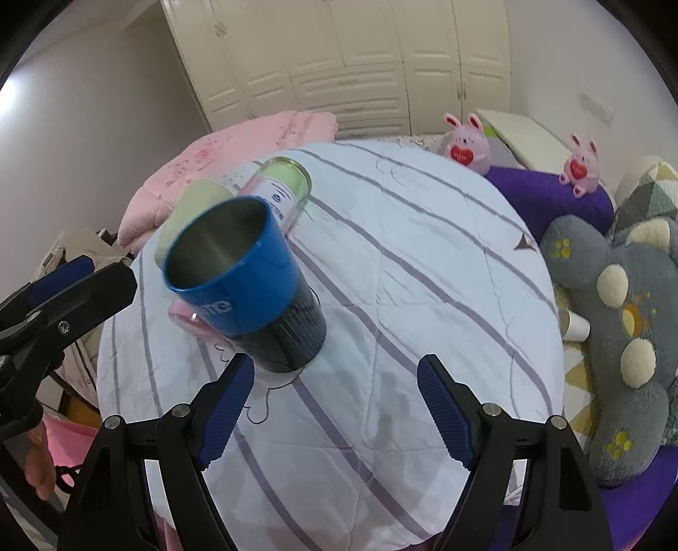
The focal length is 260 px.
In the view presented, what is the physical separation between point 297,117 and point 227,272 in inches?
58.89

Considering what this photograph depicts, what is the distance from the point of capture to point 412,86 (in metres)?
1.34

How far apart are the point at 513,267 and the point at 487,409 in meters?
0.17

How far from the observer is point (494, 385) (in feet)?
0.47

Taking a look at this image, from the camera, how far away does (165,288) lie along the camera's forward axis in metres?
0.27

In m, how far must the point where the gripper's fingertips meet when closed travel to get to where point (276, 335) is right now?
0.04

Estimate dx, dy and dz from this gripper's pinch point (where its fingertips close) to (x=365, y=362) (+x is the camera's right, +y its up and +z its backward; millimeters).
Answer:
(20, -13, -47)

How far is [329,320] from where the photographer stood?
20.4cm

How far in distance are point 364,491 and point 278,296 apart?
0.13 metres

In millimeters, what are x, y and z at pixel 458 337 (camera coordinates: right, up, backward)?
(88, -33, -169)

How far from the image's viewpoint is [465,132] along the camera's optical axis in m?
0.44

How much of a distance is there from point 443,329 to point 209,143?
4.977 ft

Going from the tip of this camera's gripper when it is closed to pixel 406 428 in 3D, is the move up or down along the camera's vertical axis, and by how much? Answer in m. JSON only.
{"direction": "down", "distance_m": 0.049}

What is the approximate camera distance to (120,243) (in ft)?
3.06

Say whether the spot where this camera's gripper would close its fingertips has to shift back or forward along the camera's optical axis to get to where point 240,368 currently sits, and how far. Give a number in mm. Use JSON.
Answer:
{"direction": "back", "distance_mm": 28}

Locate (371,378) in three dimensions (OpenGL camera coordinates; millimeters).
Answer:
(25, -59, -168)

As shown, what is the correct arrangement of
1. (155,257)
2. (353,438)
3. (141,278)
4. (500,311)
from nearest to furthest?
(353,438) → (500,311) → (155,257) → (141,278)

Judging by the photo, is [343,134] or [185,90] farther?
[185,90]

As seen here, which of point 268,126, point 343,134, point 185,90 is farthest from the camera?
point 185,90

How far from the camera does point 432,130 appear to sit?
1.57 m

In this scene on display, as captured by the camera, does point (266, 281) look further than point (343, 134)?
No

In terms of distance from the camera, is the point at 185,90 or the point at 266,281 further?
the point at 185,90

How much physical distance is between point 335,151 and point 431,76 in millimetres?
1638

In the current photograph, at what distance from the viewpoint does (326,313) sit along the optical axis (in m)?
0.21

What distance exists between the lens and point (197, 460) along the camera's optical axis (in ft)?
0.18

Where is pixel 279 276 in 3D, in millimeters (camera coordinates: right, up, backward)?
(-26, 7, -123)

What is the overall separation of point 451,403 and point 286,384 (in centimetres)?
12.8
